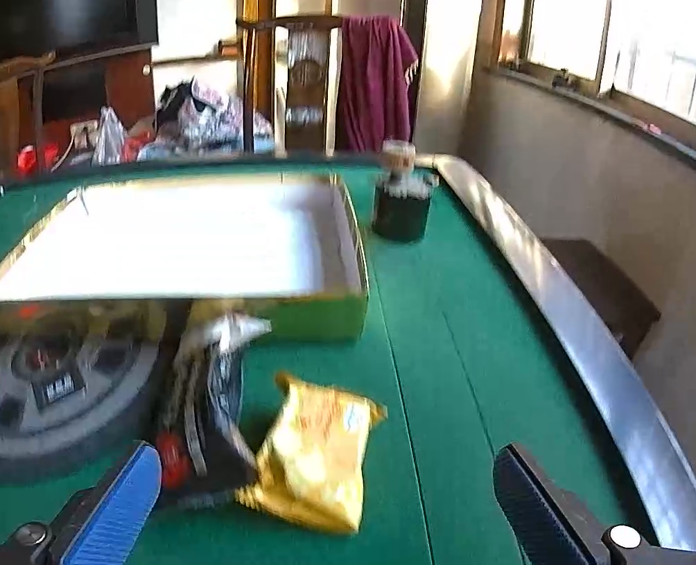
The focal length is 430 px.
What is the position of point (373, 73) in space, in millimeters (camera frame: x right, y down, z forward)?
(77, -578, 1077)

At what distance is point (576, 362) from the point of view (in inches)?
11.45

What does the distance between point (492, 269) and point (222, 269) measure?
0.26 metres

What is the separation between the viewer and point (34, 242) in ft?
1.11

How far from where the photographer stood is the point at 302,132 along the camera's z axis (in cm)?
122.6

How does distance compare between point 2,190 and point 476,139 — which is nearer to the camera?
point 2,190

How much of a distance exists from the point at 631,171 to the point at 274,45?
1.66m

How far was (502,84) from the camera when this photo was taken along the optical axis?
1629 millimetres

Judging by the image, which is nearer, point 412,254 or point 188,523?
point 188,523

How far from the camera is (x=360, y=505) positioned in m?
0.19

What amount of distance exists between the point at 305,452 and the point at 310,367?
0.09 metres

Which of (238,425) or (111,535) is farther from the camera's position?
(238,425)

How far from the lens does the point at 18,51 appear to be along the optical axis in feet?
4.98

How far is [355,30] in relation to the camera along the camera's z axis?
1.04m

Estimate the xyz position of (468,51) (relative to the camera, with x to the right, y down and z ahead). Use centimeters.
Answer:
(54.4, -104.4, 166.1)

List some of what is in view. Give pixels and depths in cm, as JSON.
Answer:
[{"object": "yellow bag", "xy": [319, 456], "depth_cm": 19.8}, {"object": "black bag", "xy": [201, 401], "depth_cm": 19.7}]

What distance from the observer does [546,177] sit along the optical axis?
1391 mm

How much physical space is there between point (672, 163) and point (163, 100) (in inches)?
79.70
